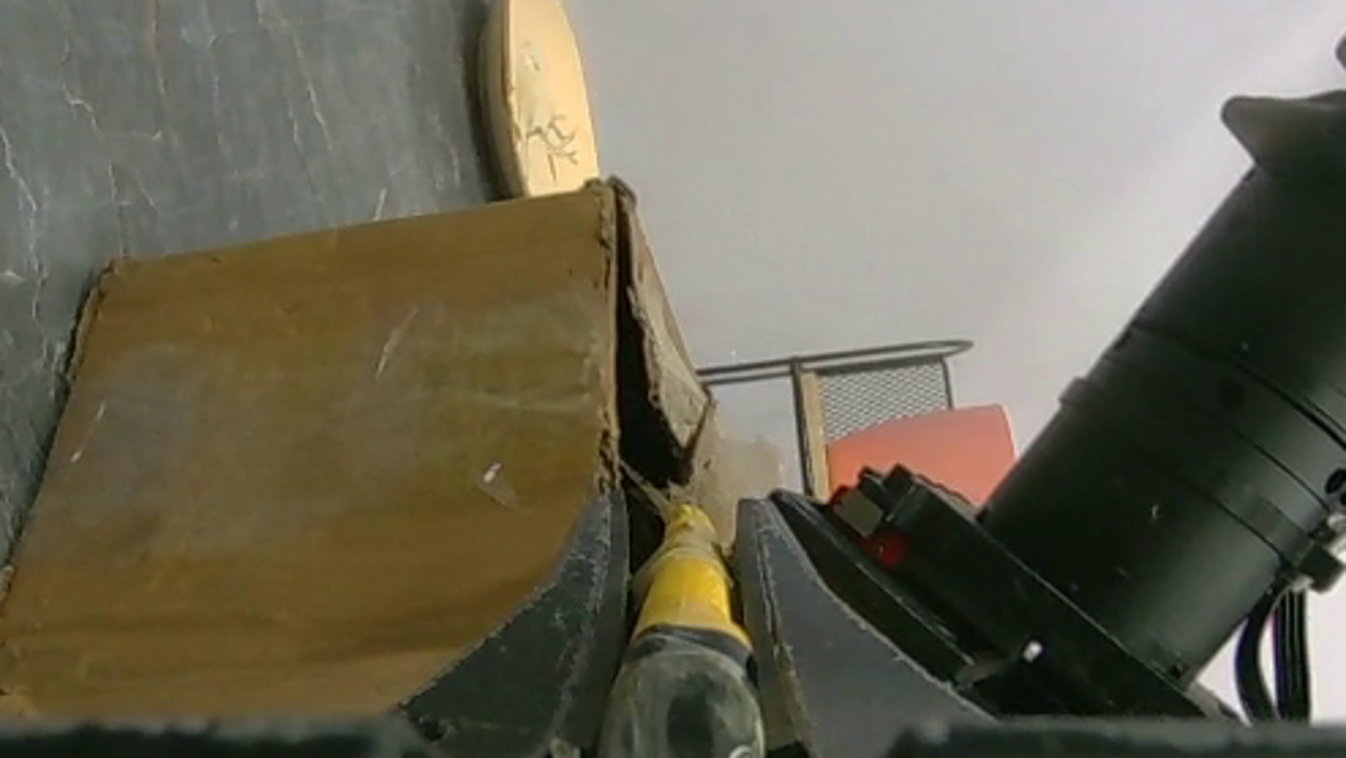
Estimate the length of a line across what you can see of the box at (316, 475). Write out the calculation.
True size ≈ 15.5 cm
Endpoints: (29, 523), (709, 410)
Apparent size = √((709 − 29)² + (523 − 410)²) = 689 px
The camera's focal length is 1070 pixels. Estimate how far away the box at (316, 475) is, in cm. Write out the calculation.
Distance = focal length × true size ÷ apparent size = 1070 × 15.5 ÷ 689 = 24.1 cm
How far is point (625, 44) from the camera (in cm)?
84.7
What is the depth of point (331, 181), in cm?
40.3
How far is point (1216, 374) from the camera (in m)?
0.211
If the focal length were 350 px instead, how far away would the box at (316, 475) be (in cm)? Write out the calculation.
Distance = focal length × true size ÷ apparent size = 350 × 15.5 ÷ 689 = 7.9 cm
